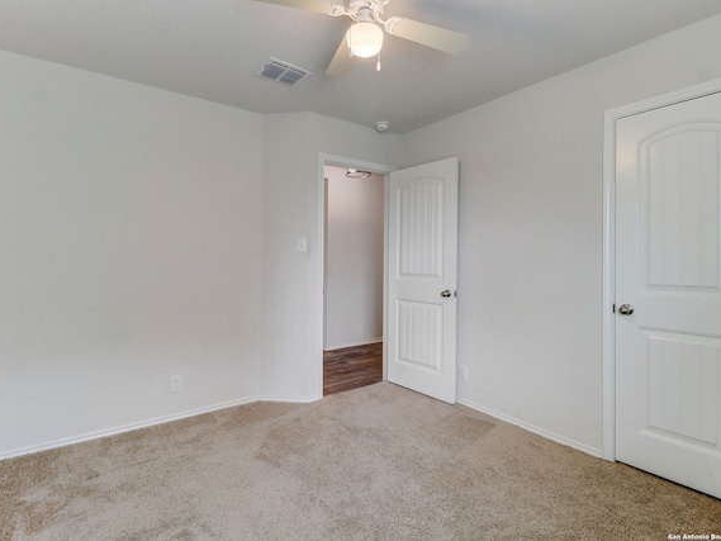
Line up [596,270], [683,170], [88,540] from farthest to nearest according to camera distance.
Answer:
[596,270] > [683,170] > [88,540]

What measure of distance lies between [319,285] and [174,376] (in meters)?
1.25

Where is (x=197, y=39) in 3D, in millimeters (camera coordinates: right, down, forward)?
(-881, -1245, 2120)

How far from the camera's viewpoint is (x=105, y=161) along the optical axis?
2568 millimetres

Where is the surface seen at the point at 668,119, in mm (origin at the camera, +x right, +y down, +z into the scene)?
(1610, -788, 1980)

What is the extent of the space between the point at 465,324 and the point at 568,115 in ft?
5.35

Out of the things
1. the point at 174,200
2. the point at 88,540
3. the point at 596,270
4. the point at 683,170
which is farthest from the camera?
the point at 174,200

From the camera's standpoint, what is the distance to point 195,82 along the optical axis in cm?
265

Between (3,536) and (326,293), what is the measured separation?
146 inches

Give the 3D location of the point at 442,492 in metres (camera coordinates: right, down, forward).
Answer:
(0.42, 1.11, 1.94)

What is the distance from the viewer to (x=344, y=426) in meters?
2.71

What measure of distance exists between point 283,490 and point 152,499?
62 cm

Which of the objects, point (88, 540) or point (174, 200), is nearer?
point (88, 540)

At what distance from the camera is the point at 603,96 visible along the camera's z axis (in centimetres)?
224

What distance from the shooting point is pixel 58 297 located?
2.44 metres

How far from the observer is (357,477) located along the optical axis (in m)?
2.08

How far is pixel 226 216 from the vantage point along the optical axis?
3051 mm

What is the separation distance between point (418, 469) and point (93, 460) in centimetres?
187

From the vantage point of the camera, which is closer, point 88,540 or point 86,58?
point 88,540

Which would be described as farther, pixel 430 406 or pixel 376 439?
pixel 430 406

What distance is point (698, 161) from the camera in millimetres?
1879

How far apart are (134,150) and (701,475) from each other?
3798 millimetres

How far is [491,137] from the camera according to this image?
9.46 feet
